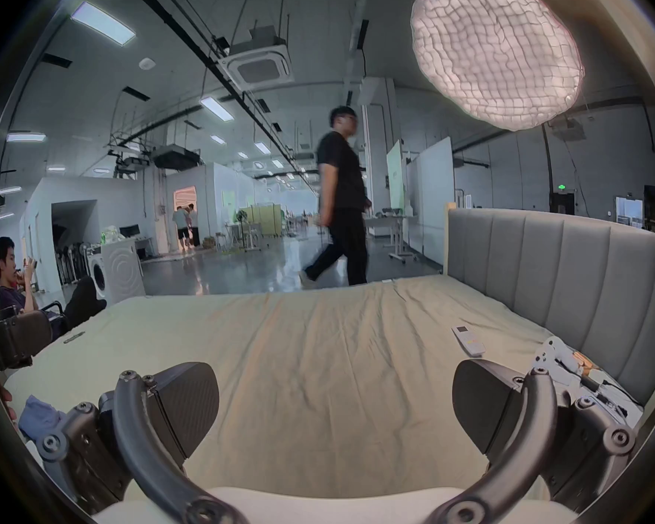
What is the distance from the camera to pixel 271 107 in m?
5.535

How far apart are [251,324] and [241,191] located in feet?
24.169

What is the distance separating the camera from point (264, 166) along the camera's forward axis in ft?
22.852

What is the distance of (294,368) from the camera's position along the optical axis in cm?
46.7

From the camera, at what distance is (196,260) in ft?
15.578

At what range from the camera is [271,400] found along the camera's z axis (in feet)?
1.195

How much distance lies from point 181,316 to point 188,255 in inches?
231.40

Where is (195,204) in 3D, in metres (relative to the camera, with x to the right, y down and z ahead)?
(-4.501, -1.964, 6.153)

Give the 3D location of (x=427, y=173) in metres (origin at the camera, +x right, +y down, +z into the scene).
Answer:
(1.560, -1.400, 2.883)

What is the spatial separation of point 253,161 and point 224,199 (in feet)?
5.845

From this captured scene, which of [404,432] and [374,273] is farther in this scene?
[374,273]

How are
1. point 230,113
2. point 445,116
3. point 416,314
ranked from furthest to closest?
point 445,116
point 230,113
point 416,314

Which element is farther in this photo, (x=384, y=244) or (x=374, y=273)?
(x=384, y=244)

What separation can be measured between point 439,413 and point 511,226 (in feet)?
2.087

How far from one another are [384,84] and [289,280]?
6241 millimetres

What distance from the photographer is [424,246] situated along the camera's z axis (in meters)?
3.309

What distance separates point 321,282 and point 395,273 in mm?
1001

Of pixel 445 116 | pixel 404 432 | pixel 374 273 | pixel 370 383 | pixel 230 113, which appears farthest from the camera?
pixel 445 116

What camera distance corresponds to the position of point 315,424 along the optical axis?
0.306 m

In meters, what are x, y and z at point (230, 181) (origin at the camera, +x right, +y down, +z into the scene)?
(-3.455, -2.850, 6.676)

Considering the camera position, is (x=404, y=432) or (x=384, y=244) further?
(x=384, y=244)

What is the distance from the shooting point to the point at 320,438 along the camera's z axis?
27.5 cm

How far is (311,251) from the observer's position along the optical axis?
4.768 m
